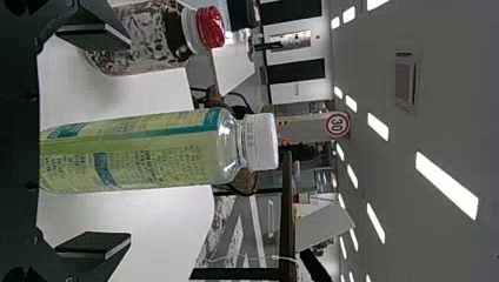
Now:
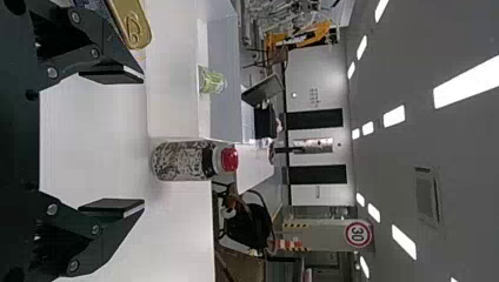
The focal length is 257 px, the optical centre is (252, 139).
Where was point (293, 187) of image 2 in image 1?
[272, 86]
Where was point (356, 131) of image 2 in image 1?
[335, 19]
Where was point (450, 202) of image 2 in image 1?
[426, 85]
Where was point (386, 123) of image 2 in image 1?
[369, 6]
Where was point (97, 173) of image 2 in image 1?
out of view
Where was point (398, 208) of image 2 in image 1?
[375, 96]
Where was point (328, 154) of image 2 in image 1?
[306, 49]
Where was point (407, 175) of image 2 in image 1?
[387, 62]
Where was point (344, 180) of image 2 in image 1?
[322, 75]
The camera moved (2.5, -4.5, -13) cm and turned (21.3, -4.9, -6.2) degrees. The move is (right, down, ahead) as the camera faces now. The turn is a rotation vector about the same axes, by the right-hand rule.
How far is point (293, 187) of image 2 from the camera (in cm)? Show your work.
Match in image 1: (272, 86)
Lens distortion: small
Without the rotation = (272, 86) rotated by (-21.3, 4.9, 6.2) degrees = (295, 186)
Shift in x = 295 - 293 = 2 px, too small to triangulate
Estimated depth ≈ 671.2 cm
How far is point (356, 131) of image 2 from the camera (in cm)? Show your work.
Match in image 1: (335, 19)
Lens distortion: small
Without the rotation = (335, 19) rotated by (-21.3, 4.9, 6.2) degrees = (358, 130)
Shift in x = 358 - 356 = 2 px, too small to triangulate
Estimated depth ≈ 640.9 cm
